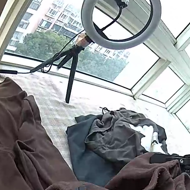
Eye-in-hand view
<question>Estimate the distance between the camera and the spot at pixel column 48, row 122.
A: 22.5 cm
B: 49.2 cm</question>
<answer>B</answer>
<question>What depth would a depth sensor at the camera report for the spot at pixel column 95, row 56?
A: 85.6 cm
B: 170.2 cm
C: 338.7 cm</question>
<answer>A</answer>
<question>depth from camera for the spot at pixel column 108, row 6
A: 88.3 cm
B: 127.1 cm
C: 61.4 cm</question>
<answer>C</answer>
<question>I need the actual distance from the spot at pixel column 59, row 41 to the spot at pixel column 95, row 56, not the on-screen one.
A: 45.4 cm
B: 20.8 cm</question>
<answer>B</answer>
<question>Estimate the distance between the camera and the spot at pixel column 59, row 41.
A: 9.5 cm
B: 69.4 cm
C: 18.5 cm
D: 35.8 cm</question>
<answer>B</answer>
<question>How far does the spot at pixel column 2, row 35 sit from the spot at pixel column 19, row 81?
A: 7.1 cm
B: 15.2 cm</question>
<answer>B</answer>
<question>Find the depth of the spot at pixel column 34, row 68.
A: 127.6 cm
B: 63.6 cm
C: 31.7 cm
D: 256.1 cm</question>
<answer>B</answer>
